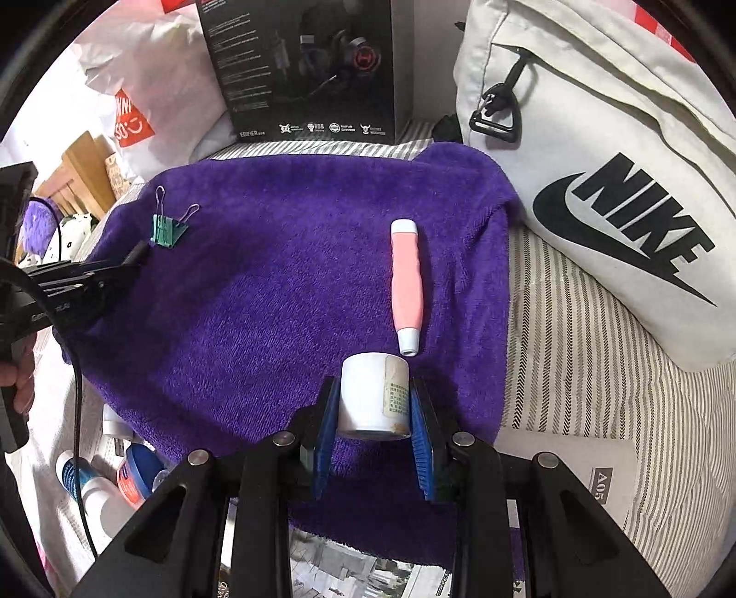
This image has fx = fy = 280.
1. how far is the point at (526,468) from the white cylindrical bottle seen at (373,391) in real life
Report lengths in inches. Reply in plain English.
I get 2.4 in.
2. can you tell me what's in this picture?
a gripper holds a small white container over a purple towel with a pink and white tube and a clip on it, with a white nike bag, a black box and other items around it.
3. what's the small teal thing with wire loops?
a binder clip
4. Check whether the white cylindrical bottle seen at (373,391) lies at a greater depth than the point at (235,290). Answer yes or no.
No.
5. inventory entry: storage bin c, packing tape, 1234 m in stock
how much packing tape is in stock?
1234 m
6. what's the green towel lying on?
the towel is purple, and it's on a striped cloth
